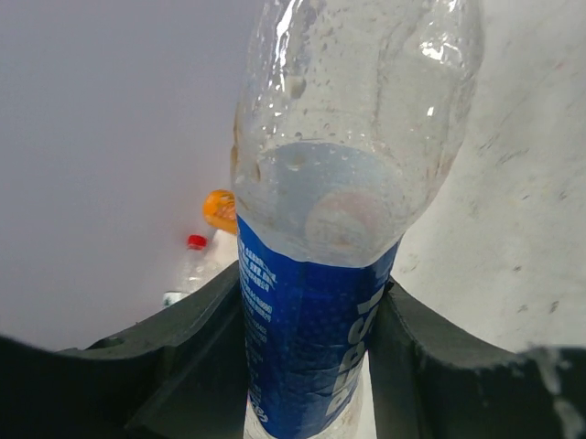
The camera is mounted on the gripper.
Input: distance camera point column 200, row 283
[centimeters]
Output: 63.9 centimetres
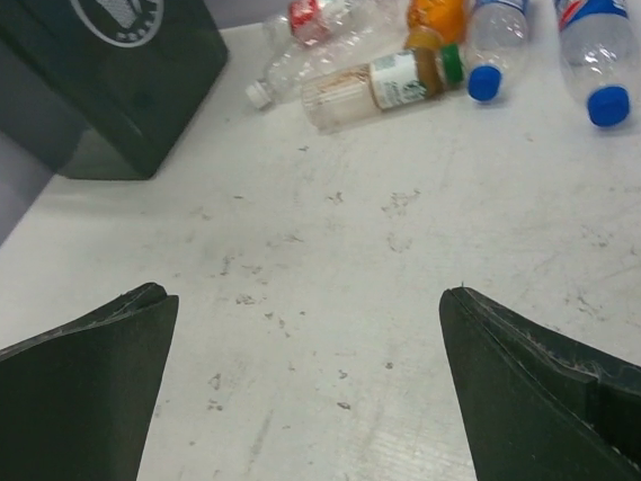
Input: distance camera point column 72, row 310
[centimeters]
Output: 55.3 centimetres
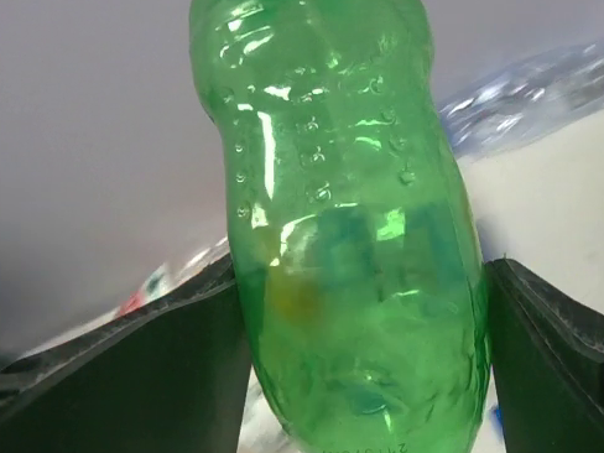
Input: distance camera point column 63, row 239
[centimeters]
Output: 59.9 centimetres
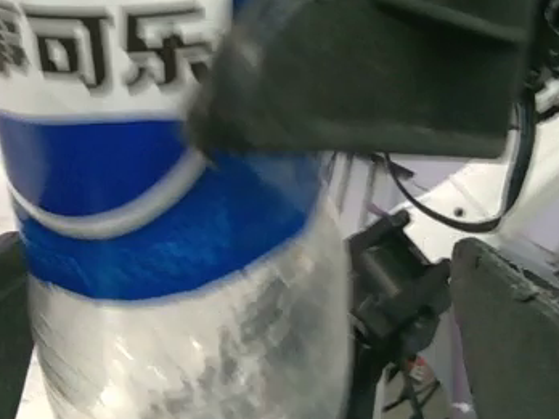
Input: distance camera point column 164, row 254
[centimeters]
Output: 10.0 centimetres
